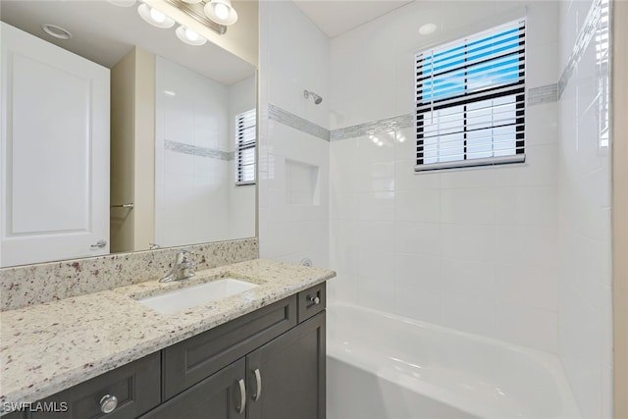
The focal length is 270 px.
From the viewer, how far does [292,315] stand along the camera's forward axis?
1.09 m

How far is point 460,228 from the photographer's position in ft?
5.78

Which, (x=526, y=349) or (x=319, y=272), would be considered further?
(x=526, y=349)

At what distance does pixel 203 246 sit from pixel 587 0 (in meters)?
1.88

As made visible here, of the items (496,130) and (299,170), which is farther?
(299,170)

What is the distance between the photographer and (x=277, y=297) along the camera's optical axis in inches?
38.2

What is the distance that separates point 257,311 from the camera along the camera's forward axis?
93 cm

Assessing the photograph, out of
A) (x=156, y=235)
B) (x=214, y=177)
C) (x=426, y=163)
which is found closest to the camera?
(x=156, y=235)

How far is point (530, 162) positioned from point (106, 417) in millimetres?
2077

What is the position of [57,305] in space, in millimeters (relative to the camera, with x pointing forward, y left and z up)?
(854, 820, -307)

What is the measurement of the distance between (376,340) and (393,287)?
42cm

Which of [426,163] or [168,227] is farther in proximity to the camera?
[426,163]

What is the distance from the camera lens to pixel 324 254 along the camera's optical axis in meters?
2.32

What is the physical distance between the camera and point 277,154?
5.95 feet

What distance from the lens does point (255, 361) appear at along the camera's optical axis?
917 millimetres

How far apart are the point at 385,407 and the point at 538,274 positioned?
44.9 inches

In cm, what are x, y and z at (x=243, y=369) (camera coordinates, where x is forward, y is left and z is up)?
(88, 23, -53)

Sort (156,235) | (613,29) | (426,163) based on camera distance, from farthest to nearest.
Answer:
1. (426,163)
2. (156,235)
3. (613,29)

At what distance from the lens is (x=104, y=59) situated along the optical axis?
1.04 meters

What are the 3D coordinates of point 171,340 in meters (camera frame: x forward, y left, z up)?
(0.67, 0.36, -0.32)

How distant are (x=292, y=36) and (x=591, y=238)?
80.5 inches

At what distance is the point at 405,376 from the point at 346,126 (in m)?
1.80

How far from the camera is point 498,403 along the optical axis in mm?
1382
